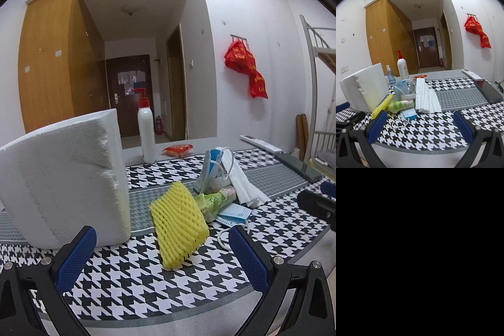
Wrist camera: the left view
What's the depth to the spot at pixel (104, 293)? It's roughly 0.124 metres from the lens.
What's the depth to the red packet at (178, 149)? It's roughly 0.449 metres from the lens.
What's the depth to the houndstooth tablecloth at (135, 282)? It's roughly 0.141 metres from the lens.
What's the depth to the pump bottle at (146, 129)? It's roughly 0.385 metres from the lens.
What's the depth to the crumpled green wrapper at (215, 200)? It's roughly 0.204 metres from the lens.
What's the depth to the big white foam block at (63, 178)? It's roughly 0.135 metres from the lens.
